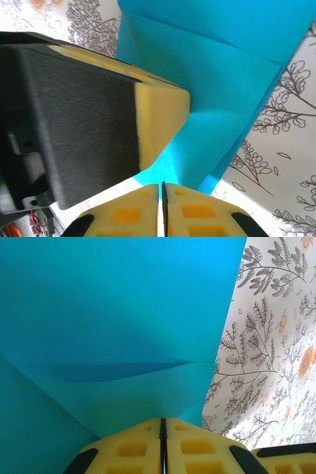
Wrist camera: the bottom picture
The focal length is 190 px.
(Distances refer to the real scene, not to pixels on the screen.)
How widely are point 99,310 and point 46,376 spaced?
0.086ft

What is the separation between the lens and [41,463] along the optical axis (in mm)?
63

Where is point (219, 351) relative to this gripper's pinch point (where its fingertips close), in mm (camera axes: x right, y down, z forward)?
(32, -37, 16)

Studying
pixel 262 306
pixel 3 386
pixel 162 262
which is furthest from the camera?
pixel 262 306

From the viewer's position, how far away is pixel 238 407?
0.477 ft

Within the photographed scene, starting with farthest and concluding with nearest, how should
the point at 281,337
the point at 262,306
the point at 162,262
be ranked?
1. the point at 281,337
2. the point at 262,306
3. the point at 162,262

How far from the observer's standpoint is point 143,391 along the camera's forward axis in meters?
0.083

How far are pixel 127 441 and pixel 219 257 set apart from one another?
0.293 feet

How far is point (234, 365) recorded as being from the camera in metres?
0.125

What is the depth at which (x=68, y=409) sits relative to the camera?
0.065 m

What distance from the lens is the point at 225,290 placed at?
99 millimetres

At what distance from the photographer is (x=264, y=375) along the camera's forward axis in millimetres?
160

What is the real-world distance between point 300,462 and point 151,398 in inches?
3.09

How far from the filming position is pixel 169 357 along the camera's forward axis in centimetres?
8.7

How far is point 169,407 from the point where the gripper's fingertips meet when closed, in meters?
0.009

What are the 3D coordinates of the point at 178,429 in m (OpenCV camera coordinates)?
(0.007, 0.030, 0.078)

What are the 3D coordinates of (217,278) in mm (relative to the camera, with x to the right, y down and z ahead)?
(28, -38, 93)

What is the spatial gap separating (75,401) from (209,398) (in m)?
0.078

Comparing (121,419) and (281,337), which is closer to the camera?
(121,419)

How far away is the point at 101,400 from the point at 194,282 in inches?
2.49

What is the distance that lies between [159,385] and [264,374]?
0.112 meters

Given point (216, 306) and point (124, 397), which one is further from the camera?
point (216, 306)

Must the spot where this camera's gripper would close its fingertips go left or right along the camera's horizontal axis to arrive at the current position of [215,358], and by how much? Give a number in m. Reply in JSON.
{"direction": "right", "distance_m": 0.029}

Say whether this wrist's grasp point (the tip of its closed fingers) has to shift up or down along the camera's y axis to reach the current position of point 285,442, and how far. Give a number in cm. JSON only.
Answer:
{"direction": "down", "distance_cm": 8.9}

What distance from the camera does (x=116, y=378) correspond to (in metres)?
0.073

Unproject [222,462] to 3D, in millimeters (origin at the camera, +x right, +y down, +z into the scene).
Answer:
(18, 31, 56)

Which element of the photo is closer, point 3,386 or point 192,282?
point 3,386
